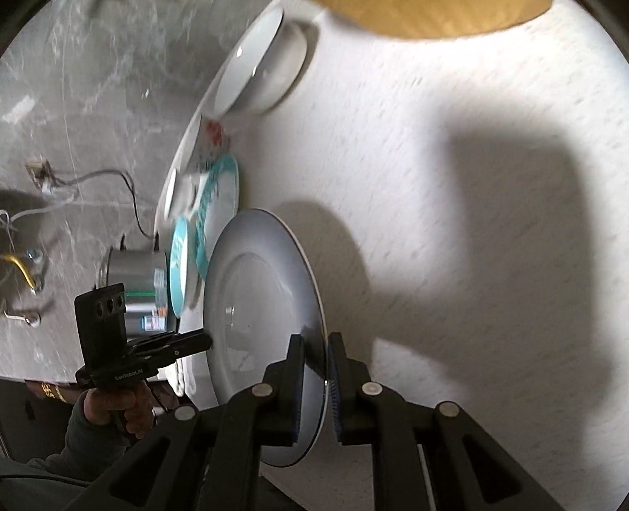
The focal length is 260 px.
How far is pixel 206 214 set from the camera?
40.9 cm

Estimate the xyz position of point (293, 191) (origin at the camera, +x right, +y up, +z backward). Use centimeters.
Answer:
(-1.9, 5.8, -22.3)

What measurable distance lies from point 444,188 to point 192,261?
40.5 cm

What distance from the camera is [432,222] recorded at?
0.409 ft

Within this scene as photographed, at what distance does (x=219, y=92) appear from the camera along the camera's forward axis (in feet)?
0.93

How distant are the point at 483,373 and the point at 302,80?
0.30 metres

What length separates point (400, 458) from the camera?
42mm

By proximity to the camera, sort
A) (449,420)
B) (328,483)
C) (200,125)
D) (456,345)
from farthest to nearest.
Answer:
(200,125)
(328,483)
(456,345)
(449,420)

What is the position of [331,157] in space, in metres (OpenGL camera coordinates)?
(0.013, 0.077, -0.189)

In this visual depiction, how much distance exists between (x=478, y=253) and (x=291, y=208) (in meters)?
0.16

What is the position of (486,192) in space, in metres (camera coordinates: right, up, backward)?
(0.085, 0.033, -0.102)

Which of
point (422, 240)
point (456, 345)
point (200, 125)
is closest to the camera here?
point (456, 345)

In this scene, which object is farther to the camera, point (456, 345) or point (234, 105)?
point (234, 105)

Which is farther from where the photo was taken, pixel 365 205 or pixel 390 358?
pixel 365 205

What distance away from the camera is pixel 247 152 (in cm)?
31.6

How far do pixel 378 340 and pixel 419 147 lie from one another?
0.12 metres

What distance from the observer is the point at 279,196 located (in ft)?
0.79

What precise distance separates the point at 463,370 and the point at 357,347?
7.0 centimetres

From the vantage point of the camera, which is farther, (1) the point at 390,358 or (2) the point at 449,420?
(1) the point at 390,358

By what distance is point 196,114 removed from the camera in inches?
16.00

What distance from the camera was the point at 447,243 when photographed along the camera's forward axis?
0.387 ft

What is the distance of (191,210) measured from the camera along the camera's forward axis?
1.721 feet

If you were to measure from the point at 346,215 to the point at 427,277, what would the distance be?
71 millimetres
